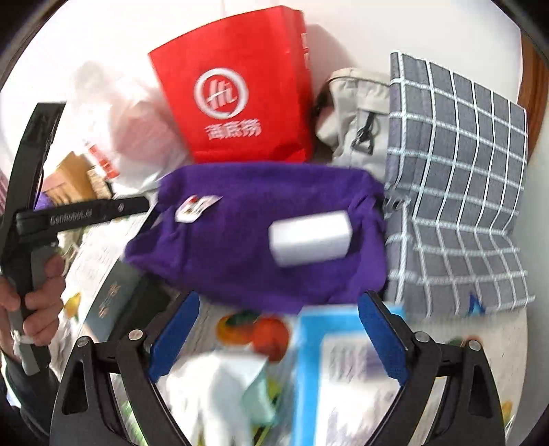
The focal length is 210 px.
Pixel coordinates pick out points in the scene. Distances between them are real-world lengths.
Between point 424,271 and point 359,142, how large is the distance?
7.67 inches

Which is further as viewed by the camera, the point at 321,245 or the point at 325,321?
the point at 321,245

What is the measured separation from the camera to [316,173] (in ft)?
0.996

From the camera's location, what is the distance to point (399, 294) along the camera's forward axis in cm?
17.7

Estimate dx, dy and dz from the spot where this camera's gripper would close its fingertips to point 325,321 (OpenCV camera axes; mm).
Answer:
(35, 32, 22)

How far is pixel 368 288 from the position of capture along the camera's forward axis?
184mm

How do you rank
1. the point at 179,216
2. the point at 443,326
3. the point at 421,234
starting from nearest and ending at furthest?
the point at 443,326, the point at 421,234, the point at 179,216

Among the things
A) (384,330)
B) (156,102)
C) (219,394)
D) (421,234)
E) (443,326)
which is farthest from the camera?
(156,102)

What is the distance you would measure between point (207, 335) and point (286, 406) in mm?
119

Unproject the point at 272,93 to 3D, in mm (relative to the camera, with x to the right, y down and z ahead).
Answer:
(-9, -190, 243)

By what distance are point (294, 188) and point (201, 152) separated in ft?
0.643

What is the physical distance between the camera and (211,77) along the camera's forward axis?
0.232 metres

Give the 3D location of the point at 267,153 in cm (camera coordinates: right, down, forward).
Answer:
(-1.9, -13.0, 32.7)

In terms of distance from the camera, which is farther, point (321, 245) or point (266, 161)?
point (266, 161)

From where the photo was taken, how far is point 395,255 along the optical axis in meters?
0.199

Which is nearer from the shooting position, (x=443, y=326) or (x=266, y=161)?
(x=443, y=326)

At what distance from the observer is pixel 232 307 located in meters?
0.230

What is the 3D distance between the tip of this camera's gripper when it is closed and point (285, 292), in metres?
0.099

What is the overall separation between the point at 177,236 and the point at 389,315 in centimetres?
30.2

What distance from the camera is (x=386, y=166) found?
0.218 meters

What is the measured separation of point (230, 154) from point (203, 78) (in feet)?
0.478

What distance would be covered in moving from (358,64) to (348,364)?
0.423 metres

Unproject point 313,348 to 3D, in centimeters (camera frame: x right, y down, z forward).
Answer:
(2.6, 8.7, 14.1)

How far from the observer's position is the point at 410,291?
0.578 feet

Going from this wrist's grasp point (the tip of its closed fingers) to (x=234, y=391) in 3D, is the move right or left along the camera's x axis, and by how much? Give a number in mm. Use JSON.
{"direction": "left", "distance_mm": 38}

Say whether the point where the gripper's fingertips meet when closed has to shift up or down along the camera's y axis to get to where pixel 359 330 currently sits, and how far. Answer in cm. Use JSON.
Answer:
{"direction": "down", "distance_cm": 3.8}

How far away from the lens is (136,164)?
0.320 m
